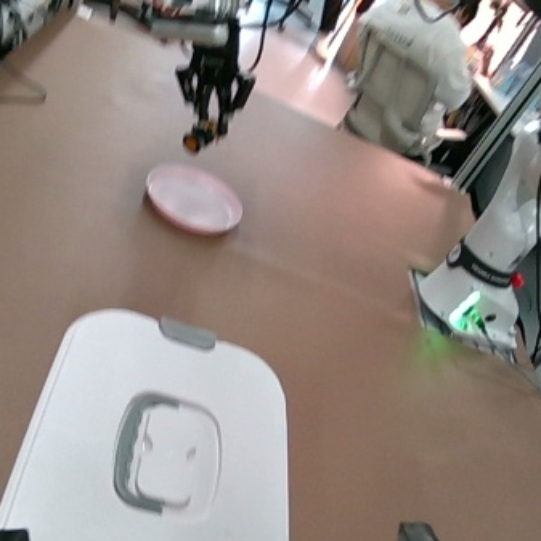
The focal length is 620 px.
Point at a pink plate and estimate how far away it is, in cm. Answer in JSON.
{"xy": [196, 203], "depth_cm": 113.4}
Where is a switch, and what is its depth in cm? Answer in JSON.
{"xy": [198, 140], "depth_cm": 95.1}
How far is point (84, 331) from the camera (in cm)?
62.5
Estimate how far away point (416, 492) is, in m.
0.866
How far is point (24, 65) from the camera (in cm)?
127.6
